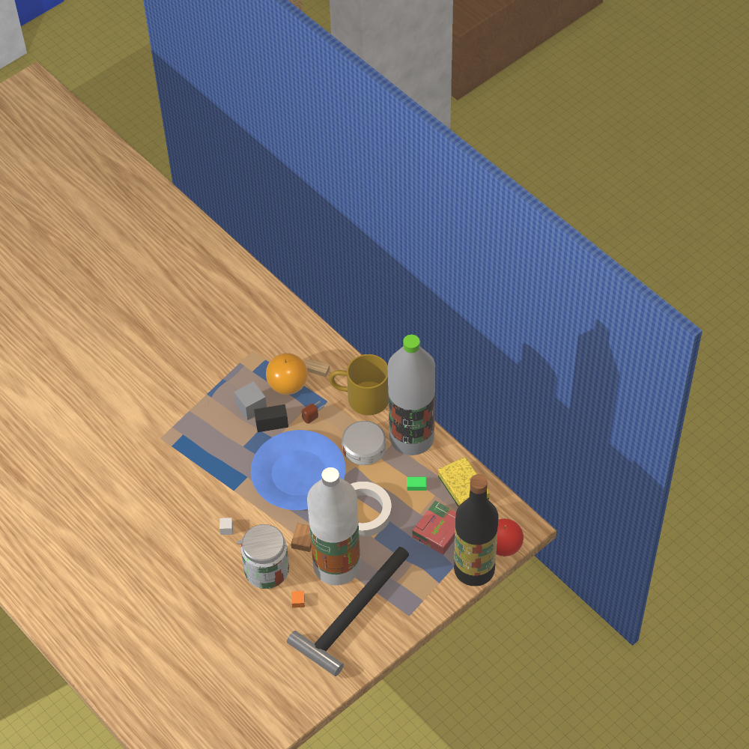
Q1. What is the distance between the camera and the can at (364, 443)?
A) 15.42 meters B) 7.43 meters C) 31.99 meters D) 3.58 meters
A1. D)

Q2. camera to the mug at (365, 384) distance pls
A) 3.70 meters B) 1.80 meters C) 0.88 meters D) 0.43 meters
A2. A)

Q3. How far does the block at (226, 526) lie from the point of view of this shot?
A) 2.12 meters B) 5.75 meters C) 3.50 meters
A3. C)

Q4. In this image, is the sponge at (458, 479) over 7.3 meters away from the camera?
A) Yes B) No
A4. B)

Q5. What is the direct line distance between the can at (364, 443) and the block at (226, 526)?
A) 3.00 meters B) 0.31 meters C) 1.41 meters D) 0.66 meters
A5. B)

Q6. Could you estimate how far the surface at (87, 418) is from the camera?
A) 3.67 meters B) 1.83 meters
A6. A)

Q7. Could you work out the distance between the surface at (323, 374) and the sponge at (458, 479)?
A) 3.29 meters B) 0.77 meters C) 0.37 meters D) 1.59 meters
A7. C)

